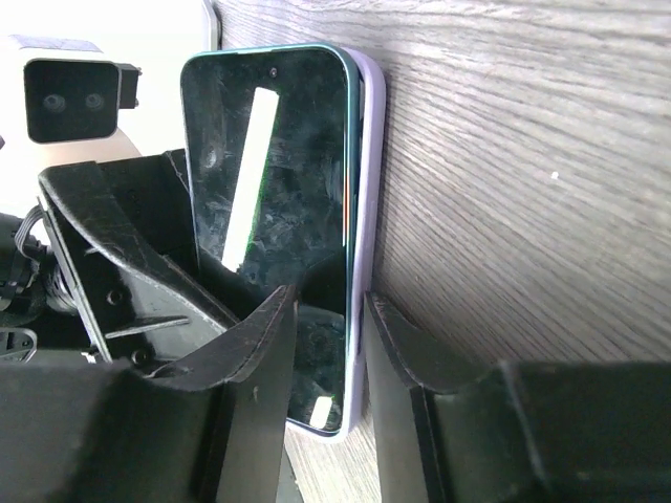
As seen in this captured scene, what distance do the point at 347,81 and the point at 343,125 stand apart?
0.013m

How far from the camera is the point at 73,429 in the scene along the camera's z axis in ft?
0.105

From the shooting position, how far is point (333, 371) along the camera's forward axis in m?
0.158

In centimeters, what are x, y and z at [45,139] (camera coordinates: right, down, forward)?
(-14.0, -5.3, 19.5)

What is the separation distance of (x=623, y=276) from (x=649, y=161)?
2.0 centimetres

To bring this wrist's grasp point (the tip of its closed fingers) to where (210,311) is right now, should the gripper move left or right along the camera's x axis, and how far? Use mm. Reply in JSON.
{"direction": "left", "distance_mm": 46}

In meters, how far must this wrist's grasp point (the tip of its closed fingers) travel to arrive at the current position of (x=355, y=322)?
0.012

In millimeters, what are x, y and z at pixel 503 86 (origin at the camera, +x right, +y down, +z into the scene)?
(37, -37, 91)

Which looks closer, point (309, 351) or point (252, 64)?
point (252, 64)

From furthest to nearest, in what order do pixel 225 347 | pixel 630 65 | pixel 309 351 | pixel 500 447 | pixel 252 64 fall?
pixel 309 351 → pixel 252 64 → pixel 225 347 → pixel 630 65 → pixel 500 447

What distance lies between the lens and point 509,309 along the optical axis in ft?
0.311

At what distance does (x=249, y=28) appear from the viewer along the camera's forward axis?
284 millimetres

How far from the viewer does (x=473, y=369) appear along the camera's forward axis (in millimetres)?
77

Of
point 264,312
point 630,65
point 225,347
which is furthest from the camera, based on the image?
point 264,312

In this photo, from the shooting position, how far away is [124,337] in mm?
183

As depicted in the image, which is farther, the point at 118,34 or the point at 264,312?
the point at 118,34

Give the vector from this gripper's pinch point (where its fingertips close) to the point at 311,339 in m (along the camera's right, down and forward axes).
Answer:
(-0.007, 0.016, 0.011)

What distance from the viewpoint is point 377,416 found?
4.62 inches

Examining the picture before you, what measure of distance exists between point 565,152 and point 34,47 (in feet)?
0.689

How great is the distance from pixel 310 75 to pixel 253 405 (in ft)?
0.320

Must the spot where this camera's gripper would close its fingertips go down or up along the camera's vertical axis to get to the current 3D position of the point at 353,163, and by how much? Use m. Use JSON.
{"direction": "up", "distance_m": 0.045}

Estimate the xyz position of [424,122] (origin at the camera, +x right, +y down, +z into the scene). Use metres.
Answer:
(0.025, -0.037, 0.118)

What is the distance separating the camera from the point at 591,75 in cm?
7.3

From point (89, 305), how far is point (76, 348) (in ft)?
0.414

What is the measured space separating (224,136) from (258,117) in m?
0.019

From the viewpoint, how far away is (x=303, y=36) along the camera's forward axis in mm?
194

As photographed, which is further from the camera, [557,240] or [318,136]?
[318,136]
